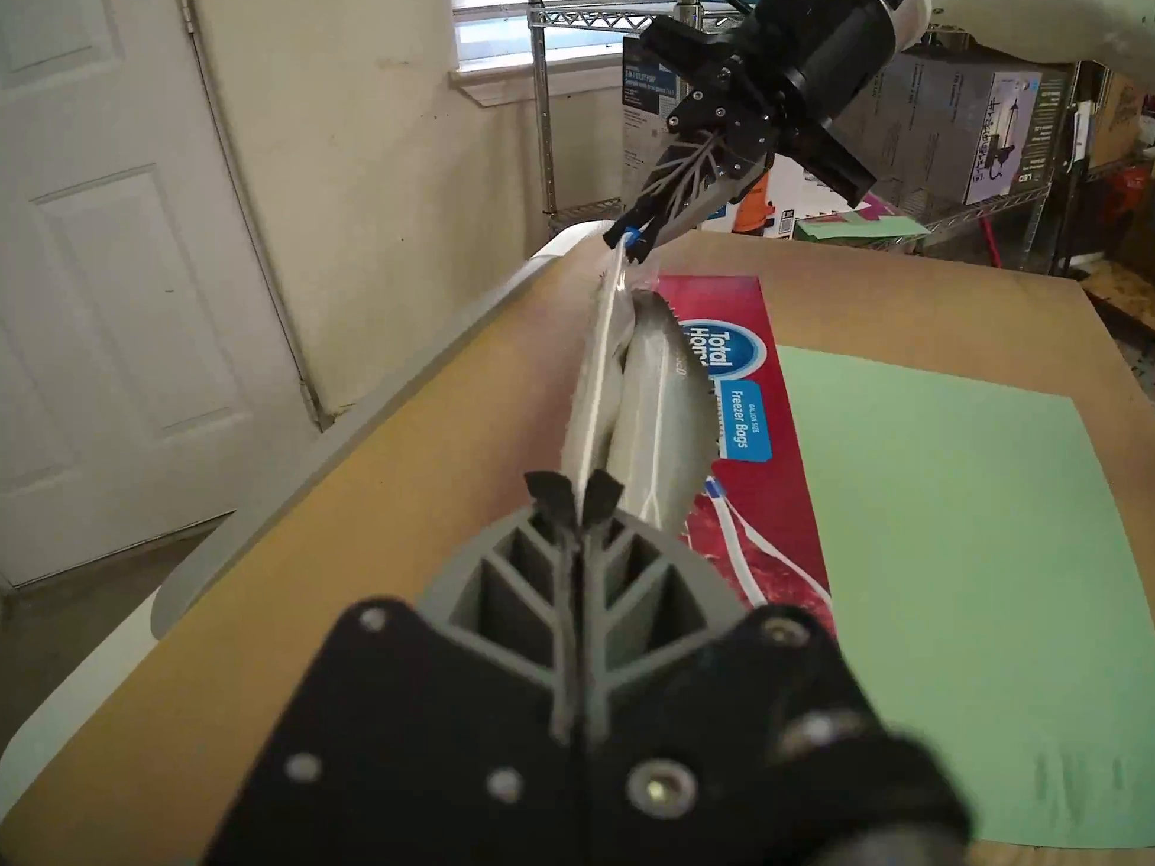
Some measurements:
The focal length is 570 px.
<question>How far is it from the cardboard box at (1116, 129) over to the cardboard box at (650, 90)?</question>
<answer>1.512 m</answer>
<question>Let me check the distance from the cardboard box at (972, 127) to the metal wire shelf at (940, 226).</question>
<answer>0.211 m</answer>
